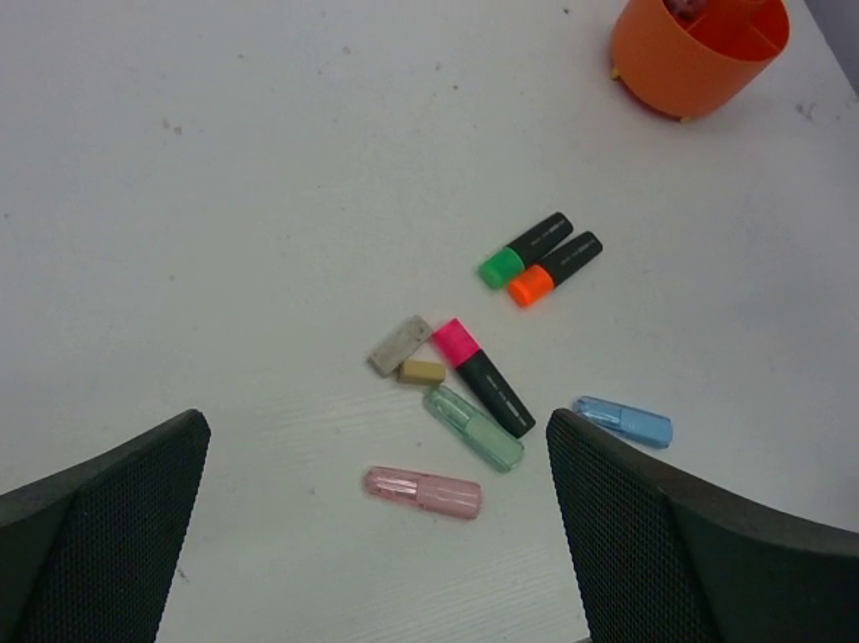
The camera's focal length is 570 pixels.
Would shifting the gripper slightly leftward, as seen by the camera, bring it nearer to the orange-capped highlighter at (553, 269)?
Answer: no
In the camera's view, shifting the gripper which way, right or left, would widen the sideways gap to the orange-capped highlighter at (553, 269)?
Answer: left
